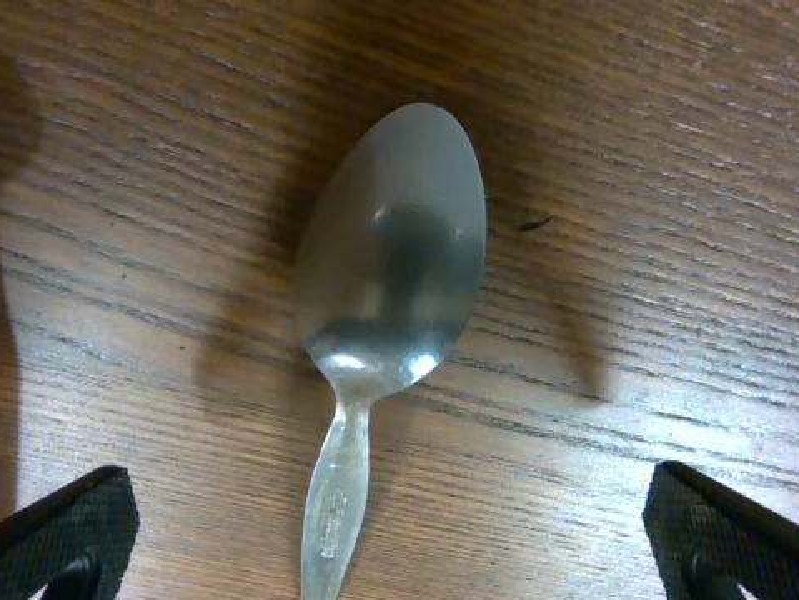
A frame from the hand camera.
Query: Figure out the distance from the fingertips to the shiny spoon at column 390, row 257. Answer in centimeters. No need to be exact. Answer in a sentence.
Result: Measured from the fingertips, the shiny spoon at column 390, row 257 is 4 cm away.
